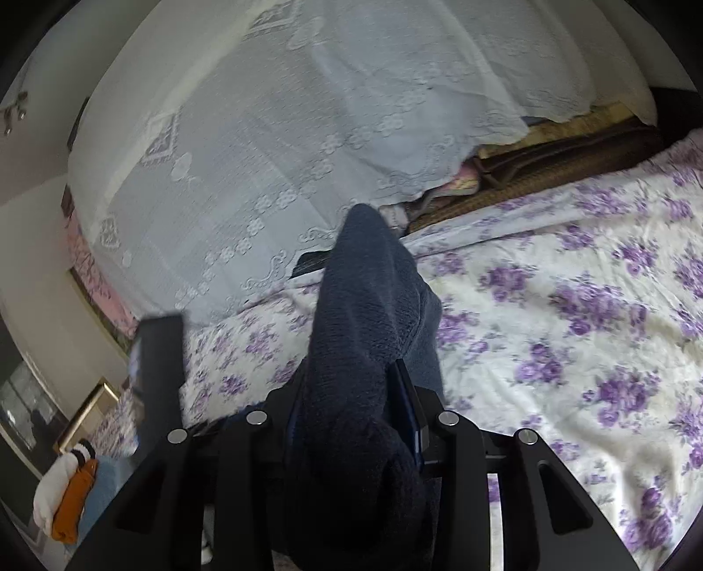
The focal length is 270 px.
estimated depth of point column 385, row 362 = 10 centimetres.
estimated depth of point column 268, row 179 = 55 centimetres.
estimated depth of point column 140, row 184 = 58 centimetres.
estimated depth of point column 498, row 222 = 29 centimetres.
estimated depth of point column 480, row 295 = 27 centimetres.
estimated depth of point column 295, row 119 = 46 centimetres.
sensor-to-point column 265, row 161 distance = 53 centimetres.
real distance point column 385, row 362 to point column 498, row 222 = 28 centimetres.
